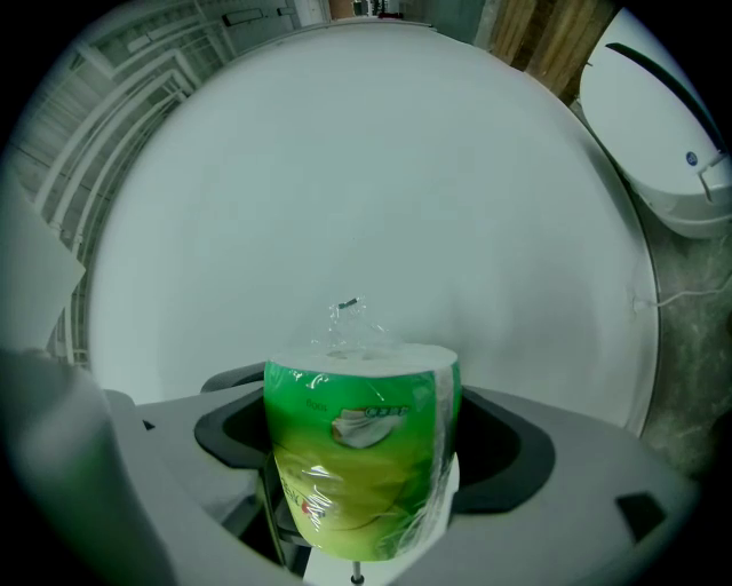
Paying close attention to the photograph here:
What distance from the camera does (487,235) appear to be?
160 mm

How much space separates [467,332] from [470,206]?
137 mm

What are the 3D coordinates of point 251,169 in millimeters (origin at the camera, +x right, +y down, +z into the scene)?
(-168, -180, 194)

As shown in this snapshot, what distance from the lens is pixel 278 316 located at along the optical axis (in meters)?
0.16

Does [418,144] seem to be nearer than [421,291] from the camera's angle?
No

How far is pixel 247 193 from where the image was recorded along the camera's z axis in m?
0.19

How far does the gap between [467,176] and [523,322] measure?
18.0 centimetres

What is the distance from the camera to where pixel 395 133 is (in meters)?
0.19

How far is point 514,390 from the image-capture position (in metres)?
0.14

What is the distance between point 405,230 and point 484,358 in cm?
15.0

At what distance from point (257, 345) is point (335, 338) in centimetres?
8.6

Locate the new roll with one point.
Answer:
(359, 446)

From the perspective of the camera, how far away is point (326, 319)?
16.0 cm

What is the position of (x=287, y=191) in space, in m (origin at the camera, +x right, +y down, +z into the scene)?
(-0.095, -0.122, 0.182)

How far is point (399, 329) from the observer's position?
154 mm

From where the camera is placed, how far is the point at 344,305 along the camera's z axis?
16.0 cm

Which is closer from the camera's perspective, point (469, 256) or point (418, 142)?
point (469, 256)
